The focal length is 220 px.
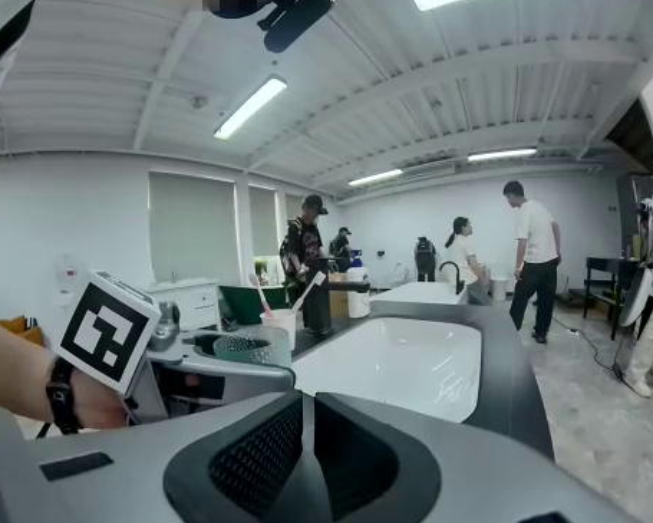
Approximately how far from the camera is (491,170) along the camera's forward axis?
3.736m

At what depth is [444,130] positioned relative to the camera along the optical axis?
3196 mm

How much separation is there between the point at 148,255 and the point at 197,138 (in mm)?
1869

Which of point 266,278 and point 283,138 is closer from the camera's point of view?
point 283,138

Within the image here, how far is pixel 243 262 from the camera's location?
151.49 inches

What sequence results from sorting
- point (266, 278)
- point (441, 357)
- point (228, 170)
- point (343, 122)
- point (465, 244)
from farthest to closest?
point (266, 278)
point (228, 170)
point (343, 122)
point (465, 244)
point (441, 357)

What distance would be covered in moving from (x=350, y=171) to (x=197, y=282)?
3.645 m

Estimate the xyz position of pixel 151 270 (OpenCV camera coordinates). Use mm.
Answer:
(-2519, 81, 2564)

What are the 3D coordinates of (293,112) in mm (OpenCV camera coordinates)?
(-413, -2037, 2665)

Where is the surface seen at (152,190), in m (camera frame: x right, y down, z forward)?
(-2.560, -1.136, 2.625)

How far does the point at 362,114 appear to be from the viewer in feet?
9.342

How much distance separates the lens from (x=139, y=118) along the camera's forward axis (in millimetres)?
1935

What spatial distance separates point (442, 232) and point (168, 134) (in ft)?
17.242

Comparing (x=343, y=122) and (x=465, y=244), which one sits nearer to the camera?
(x=465, y=244)

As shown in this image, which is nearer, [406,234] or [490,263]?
[490,263]

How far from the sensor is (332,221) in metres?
5.175

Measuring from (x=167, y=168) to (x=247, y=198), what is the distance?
154.2cm

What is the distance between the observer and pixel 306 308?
510mm

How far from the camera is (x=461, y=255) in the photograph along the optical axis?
2.204 m

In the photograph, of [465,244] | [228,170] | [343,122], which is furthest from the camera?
[228,170]

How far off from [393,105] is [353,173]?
188.0cm

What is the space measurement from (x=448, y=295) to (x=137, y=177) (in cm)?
416.9

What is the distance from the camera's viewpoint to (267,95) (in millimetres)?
1809
